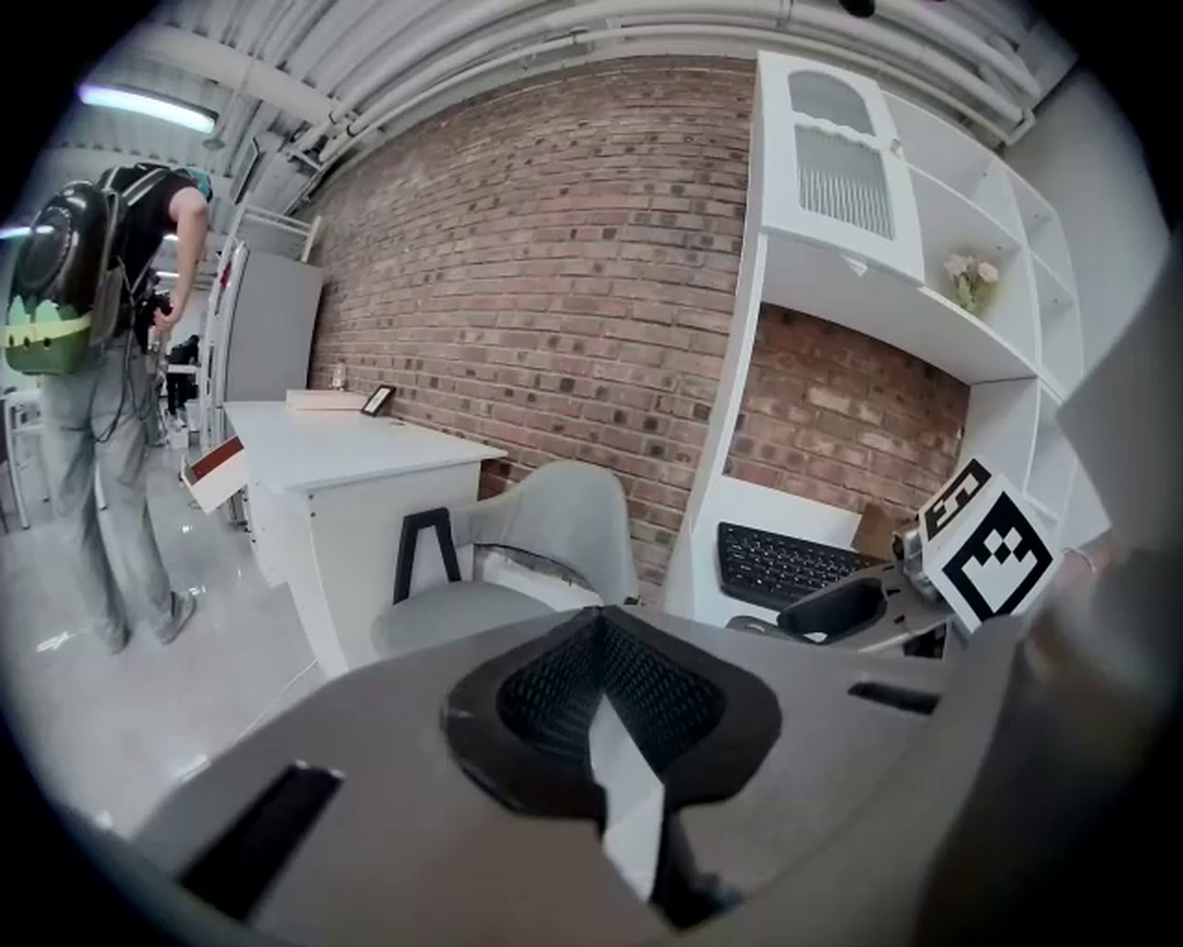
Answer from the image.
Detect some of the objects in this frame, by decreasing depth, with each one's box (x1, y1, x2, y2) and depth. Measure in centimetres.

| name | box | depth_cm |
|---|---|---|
| black photo frame | [360, 385, 396, 418] | 95.7 |
| gray chair | [372, 461, 638, 657] | 68.9 |
| black keyboard | [717, 523, 882, 612] | 29.3 |
| white desk | [664, 475, 860, 627] | 28.5 |

